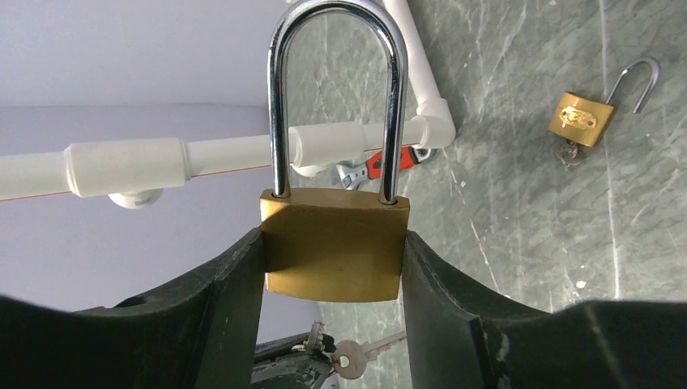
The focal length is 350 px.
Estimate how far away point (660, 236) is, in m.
0.234
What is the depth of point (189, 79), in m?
0.771
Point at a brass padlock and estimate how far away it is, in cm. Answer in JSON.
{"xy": [334, 230], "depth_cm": 13.3}
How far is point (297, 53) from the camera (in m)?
0.708
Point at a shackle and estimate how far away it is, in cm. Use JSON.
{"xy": [375, 15], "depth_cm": 10.5}
